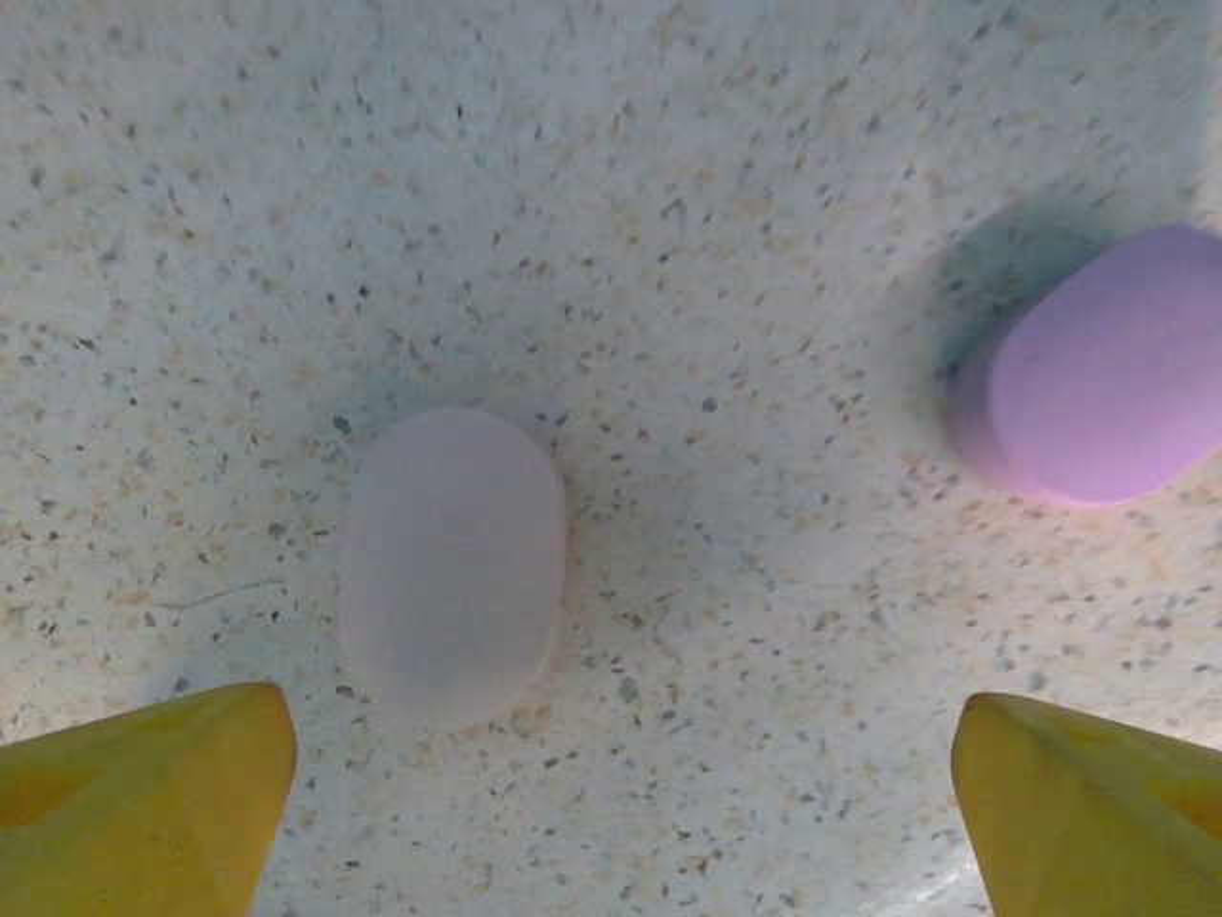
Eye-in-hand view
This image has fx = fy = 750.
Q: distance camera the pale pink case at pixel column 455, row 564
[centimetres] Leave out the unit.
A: 13.4
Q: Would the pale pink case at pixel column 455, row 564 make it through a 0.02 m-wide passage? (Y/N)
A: N.
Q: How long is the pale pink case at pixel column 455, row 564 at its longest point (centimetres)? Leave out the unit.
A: 5.8
